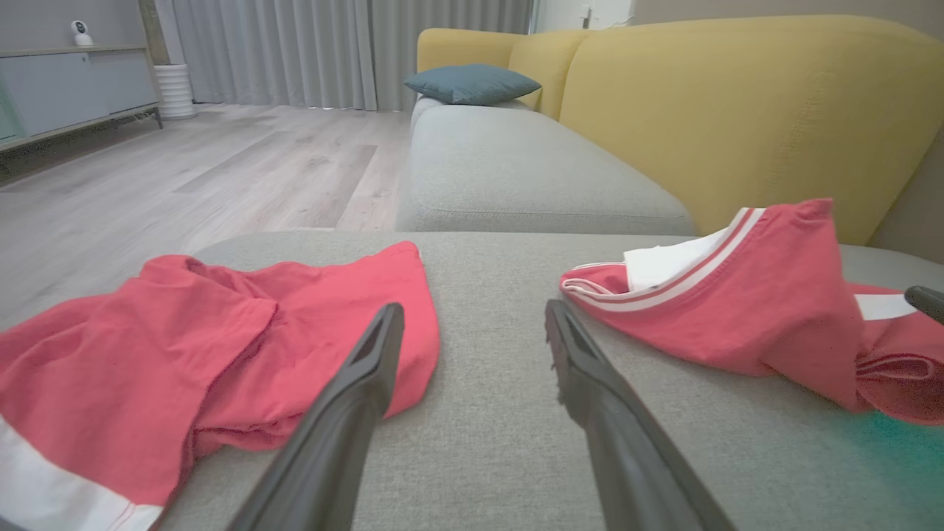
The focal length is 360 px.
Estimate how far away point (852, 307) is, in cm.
19.8
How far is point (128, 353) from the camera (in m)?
0.18
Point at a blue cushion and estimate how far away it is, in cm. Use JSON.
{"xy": [472, 82], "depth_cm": 155.1}
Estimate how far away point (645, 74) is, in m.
0.91
